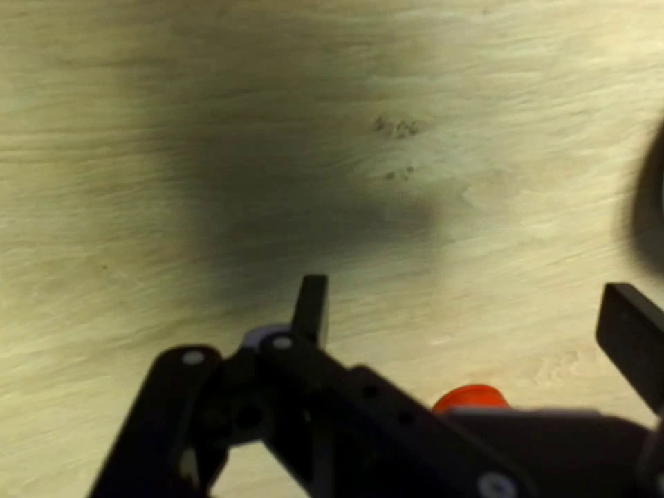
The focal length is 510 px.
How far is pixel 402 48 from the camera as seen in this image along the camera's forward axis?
252mm

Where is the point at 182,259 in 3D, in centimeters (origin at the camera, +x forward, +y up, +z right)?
(29.7, -0.6, -8.5)

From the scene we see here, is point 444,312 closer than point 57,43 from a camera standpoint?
No

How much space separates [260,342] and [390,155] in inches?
7.28

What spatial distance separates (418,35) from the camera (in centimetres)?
25.0

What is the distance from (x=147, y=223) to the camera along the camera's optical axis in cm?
28.4

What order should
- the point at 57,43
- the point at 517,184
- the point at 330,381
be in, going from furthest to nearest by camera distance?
the point at 517,184
the point at 57,43
the point at 330,381

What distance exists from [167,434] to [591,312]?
0.340m

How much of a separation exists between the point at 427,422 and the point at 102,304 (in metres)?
0.269

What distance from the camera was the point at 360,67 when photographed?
0.255m

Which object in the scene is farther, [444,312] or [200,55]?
[444,312]

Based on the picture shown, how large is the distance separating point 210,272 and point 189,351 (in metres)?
0.197

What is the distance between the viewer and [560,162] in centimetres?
29.2

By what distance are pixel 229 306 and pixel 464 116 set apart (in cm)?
17.8

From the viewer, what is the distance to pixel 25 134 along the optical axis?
0.839 feet

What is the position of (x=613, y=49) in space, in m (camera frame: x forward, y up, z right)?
(0.262, 0.106, 0.149)

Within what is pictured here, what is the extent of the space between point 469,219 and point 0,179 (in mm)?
254

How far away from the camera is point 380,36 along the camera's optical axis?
24.8 cm

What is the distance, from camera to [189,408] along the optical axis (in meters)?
0.095

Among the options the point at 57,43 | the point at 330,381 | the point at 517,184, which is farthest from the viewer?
the point at 517,184

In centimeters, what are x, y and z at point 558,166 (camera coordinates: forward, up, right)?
(29.2, 4.9, 13.3)

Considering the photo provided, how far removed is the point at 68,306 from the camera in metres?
0.304
